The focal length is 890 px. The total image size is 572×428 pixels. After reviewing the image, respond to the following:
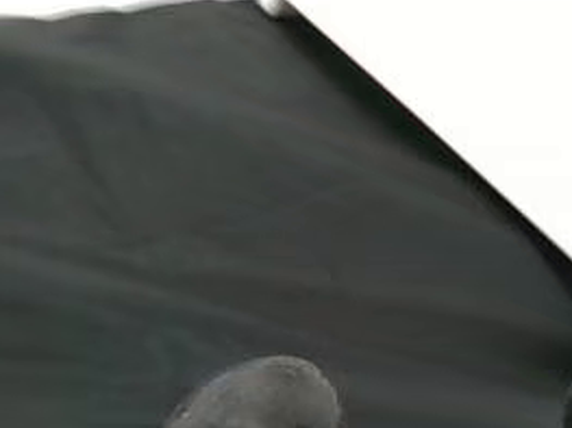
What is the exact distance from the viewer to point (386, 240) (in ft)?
1.09

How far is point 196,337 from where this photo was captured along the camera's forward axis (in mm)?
285

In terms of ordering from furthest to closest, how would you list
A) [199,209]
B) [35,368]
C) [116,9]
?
[116,9], [199,209], [35,368]

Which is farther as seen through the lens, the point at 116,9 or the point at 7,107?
the point at 116,9

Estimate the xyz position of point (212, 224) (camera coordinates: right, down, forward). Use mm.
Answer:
(-28, 5, 348)

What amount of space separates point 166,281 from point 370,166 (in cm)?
11.3

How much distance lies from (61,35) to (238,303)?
0.966 ft

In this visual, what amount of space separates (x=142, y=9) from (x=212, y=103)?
0.16 m

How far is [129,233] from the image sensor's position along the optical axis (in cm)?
34.3

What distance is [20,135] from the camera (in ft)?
1.38

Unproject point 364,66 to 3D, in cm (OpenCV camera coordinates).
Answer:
(4.2, -7.7, 48.1)

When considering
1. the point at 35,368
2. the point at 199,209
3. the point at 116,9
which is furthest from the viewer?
the point at 116,9

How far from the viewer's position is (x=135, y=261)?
32.6cm

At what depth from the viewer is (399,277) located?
0.31 meters

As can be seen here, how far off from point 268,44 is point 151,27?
3.08 inches

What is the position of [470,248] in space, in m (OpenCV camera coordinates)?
(0.068, 0.013, 0.323)

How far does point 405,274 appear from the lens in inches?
12.28

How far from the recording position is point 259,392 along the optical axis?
0.09m

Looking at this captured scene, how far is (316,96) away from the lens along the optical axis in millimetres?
452

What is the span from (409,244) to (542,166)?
5.6cm

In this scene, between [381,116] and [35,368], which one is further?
[381,116]

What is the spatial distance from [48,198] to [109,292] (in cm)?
7.7
